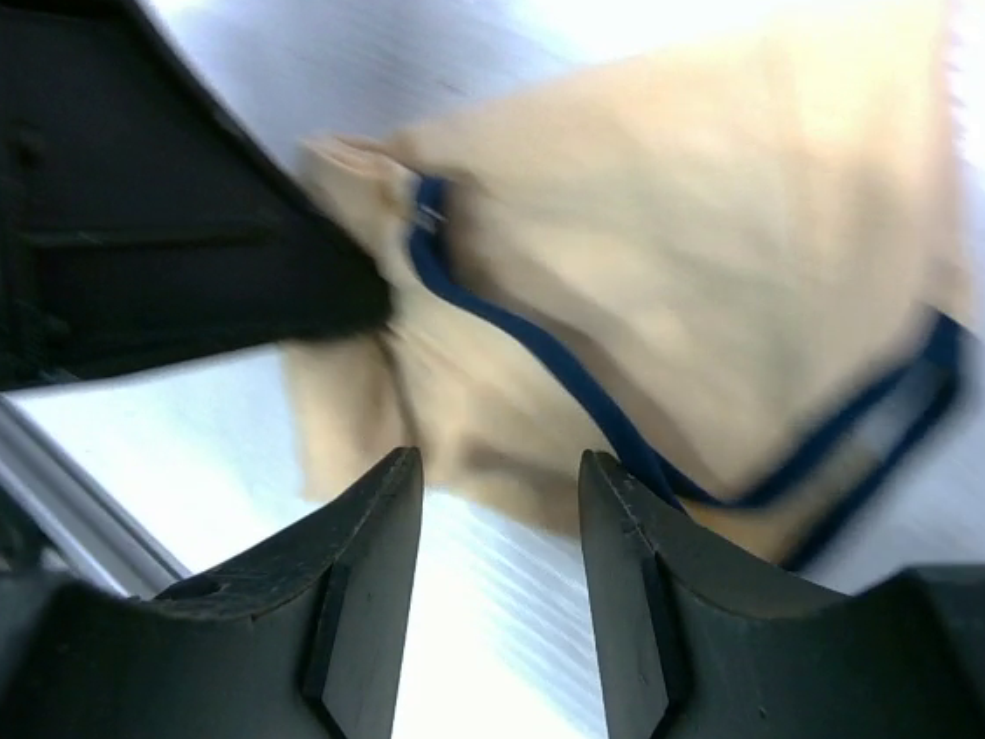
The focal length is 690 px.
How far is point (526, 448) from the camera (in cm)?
16.9
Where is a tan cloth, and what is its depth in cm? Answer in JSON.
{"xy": [723, 215], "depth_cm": 13.5}
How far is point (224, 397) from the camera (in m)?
0.226
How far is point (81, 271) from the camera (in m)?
0.118
